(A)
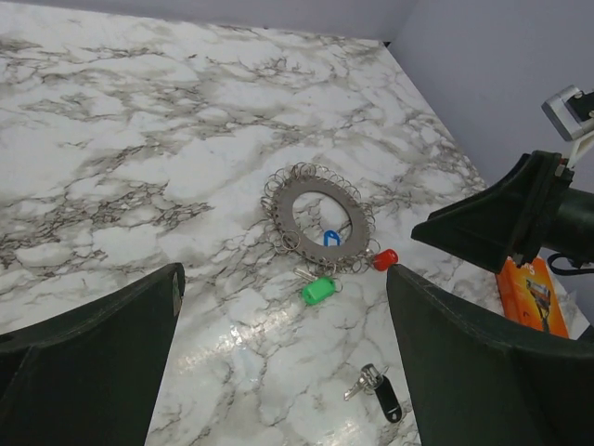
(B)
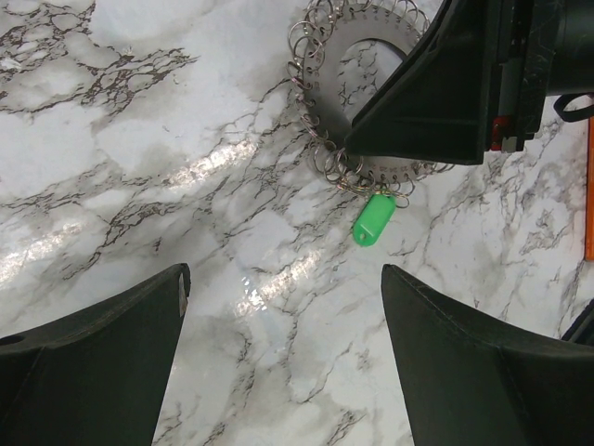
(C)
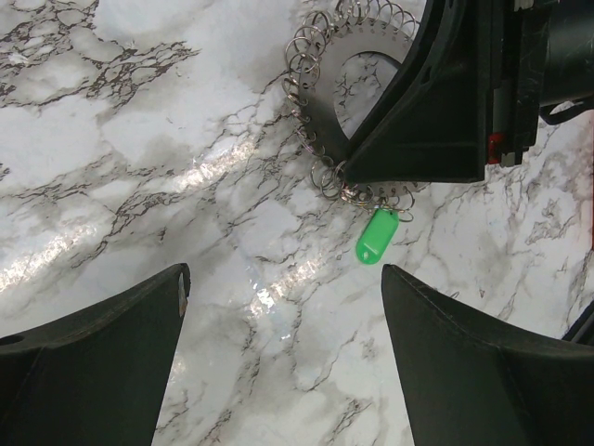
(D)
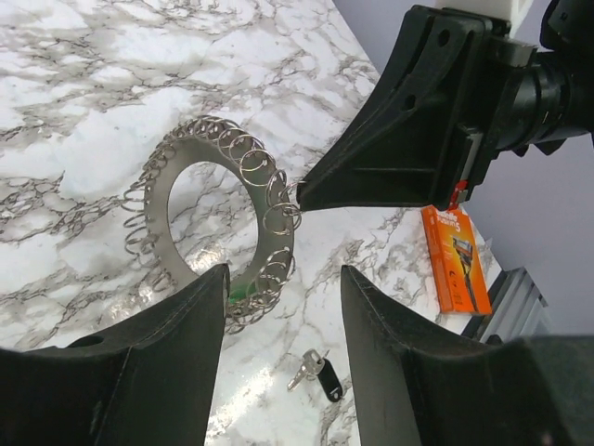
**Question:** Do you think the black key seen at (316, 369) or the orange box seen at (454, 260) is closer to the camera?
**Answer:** the black key

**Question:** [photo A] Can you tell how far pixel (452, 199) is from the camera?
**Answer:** approx. 63.1 cm

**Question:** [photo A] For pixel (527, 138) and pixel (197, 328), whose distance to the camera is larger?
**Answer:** pixel (527, 138)

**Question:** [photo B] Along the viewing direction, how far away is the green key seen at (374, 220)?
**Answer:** approx. 26.8 cm

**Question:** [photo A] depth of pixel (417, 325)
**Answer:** approx. 11.4 cm

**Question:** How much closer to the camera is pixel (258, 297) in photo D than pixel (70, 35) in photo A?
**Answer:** 21.9 cm

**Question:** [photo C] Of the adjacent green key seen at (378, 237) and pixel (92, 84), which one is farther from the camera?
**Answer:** the adjacent green key seen at (378, 237)

